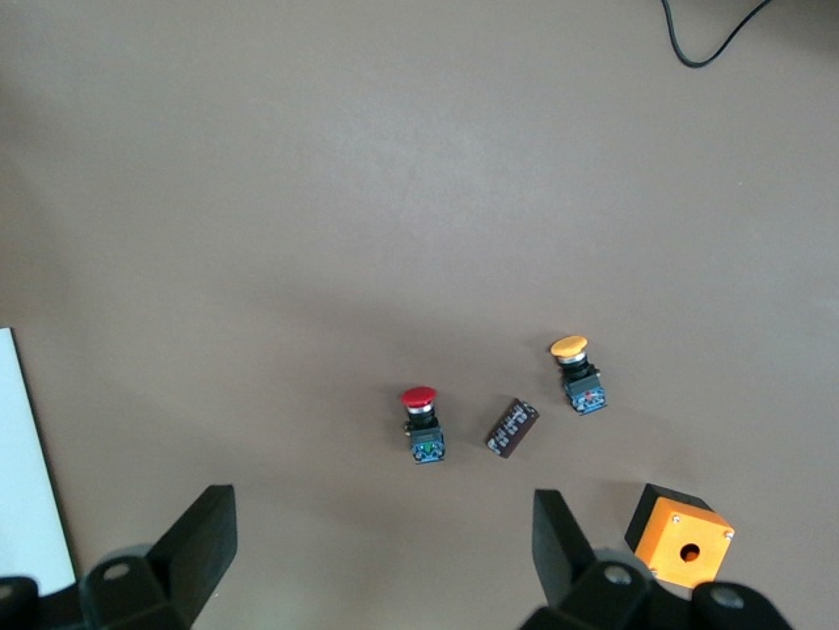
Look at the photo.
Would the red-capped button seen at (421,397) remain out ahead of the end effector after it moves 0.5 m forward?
nope
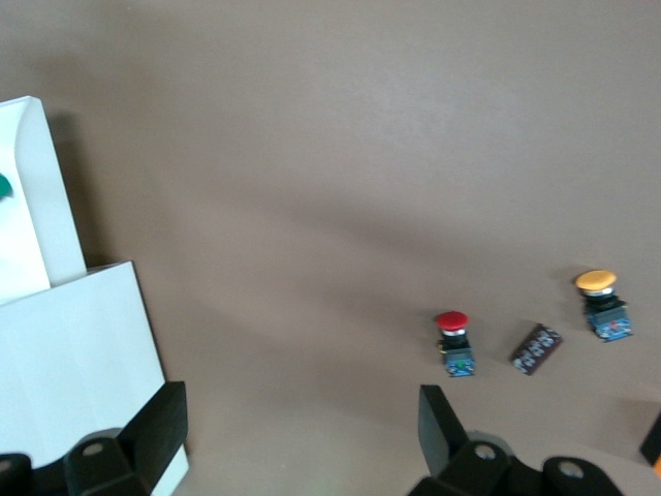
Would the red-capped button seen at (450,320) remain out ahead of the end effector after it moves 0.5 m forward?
nope
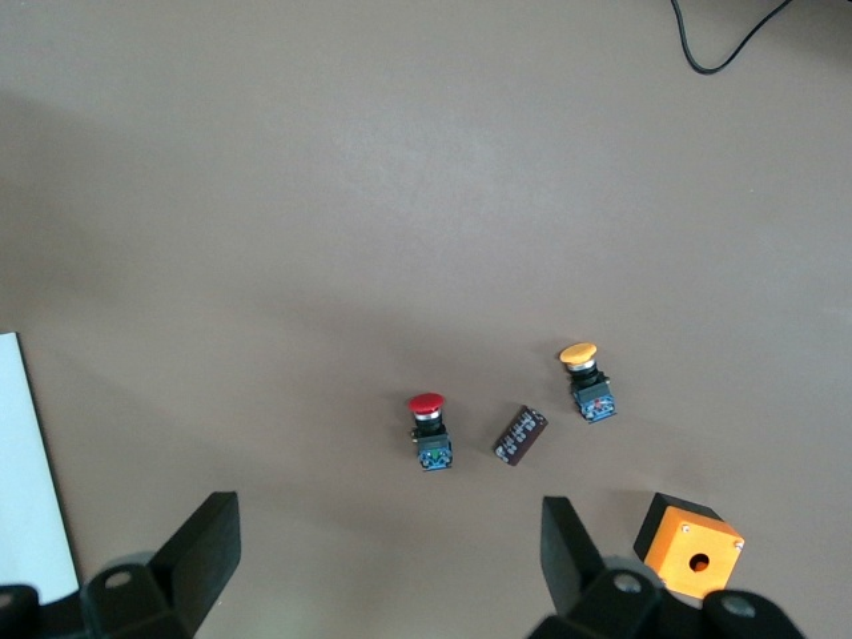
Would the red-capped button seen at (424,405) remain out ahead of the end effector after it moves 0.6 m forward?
nope
